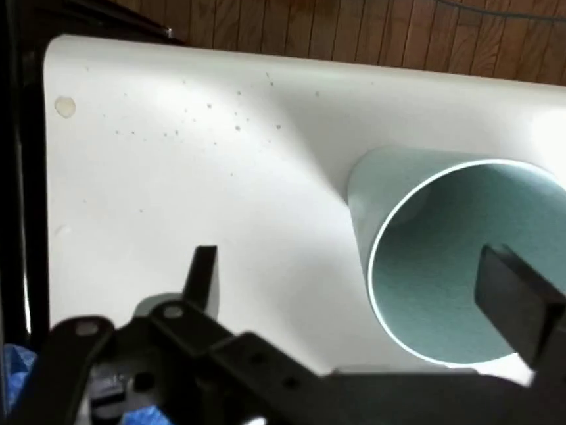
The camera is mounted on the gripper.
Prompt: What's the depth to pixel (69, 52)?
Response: 28.3 cm

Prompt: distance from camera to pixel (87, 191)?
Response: 30.6 cm

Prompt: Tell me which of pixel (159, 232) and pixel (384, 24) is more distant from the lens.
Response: pixel (384, 24)

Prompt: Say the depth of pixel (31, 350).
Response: 33.4 cm

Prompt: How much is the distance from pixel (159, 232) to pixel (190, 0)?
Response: 96.9 cm

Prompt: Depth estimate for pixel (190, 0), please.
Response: 112.6 cm

